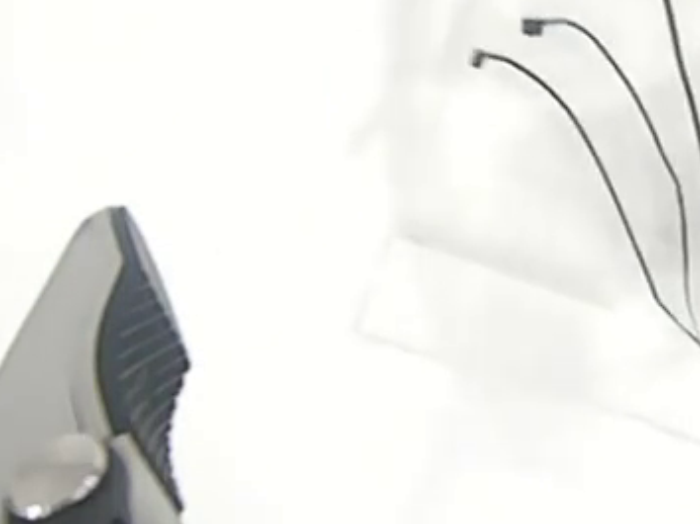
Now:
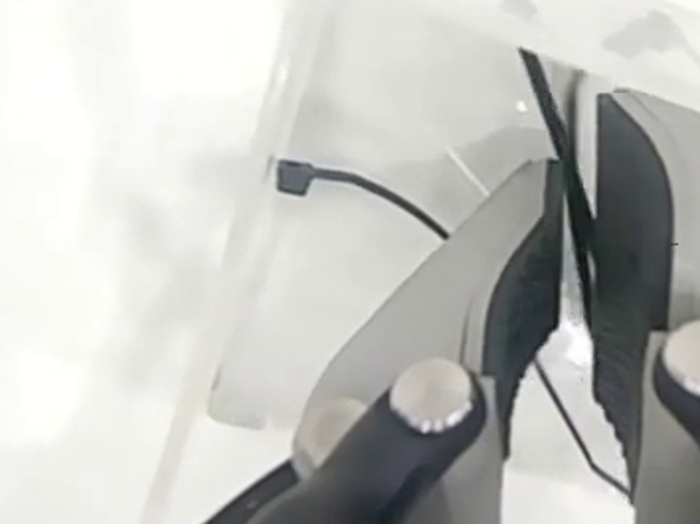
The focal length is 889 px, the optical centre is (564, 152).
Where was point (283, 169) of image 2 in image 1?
[454, 48]
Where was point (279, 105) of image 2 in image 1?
[454, 7]
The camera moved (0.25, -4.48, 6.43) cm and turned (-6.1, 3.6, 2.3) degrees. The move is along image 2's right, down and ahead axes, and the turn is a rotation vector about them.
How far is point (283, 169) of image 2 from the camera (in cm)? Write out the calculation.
Match in image 1: (454, 48)
Lens distortion: small
Corrected for the turn = (454, 48) rotated by (6.1, -3.6, -2.3) degrees = (388, -45)
Disparity in y = -45 - 169 = -214 px
Pixels from centre = -45 - 152 = -197 px
Depth = (focal length * move down - pixels from centre * move ahead) / disparity = (889 * (-4.48) - (-197) * 6.43) / (-214) = (-3982.72 - (-1266.71)) / (-214) = -2716.01 / (-214) = 12.7 cm
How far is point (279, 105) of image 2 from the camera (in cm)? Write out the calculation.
Match in image 1: (454, 7)
Lens distortion: small
Corrected for the turn = (454, 7) rotated by (6.1, -3.6, -2.3) degrees = (386, -88)
Disparity in y = -88 - 105 = -193 px
Pixels from centre = -88 - 152 = -240 px
Depth = (focal length * move down - pixels from centre * move ahead) / disparity = (889 * (-4.48) - (-240) * 6.43) / (-193) = (-3982.72 - (-1543.2)) / (-193) = -2439.52 / (-193) = 12.6 cm
